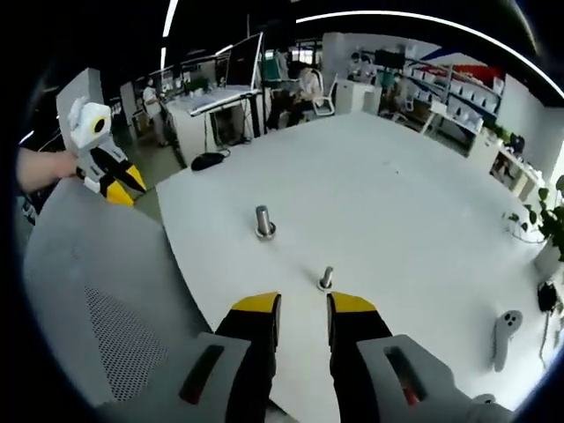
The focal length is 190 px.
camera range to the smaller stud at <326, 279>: 25.6cm
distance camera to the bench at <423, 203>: 40.5cm
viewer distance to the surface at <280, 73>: 184.1cm
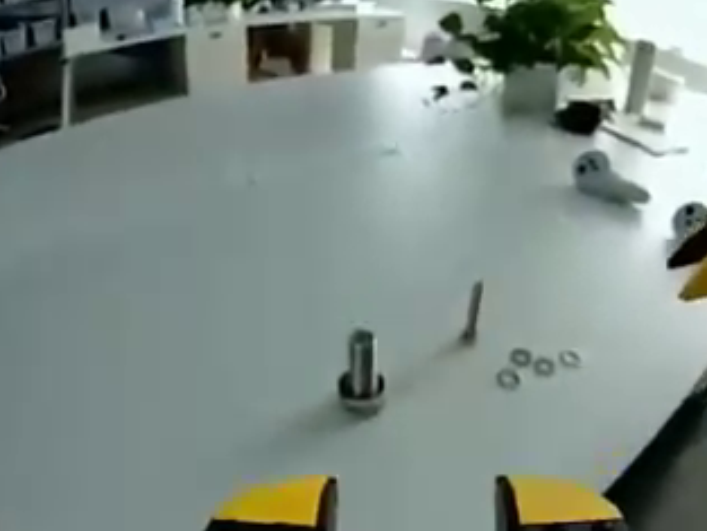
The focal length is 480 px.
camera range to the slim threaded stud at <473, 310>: 38.8cm
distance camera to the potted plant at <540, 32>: 87.4cm
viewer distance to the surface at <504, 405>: 34.6cm
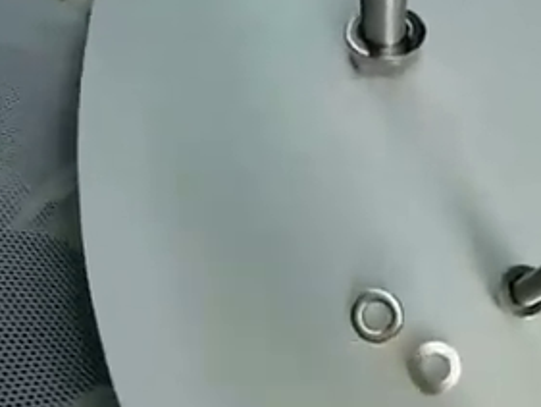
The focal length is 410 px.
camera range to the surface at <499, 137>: 15.6cm
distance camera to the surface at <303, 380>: 14.3cm
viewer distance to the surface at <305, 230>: 16.4cm
